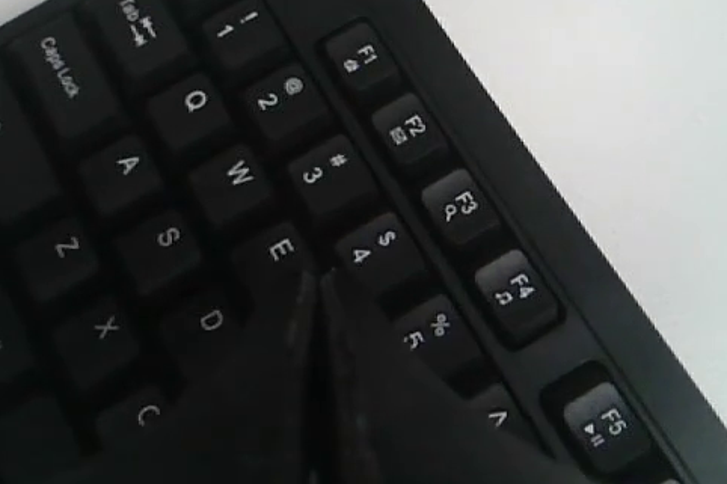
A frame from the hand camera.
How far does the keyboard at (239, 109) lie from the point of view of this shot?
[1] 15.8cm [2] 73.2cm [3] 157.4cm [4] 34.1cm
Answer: 1
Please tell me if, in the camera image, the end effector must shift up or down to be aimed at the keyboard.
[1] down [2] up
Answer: 2
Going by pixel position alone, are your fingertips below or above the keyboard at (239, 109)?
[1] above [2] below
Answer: 2
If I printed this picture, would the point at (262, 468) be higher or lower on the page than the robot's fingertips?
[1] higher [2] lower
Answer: 2
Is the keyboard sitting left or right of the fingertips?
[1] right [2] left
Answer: 2
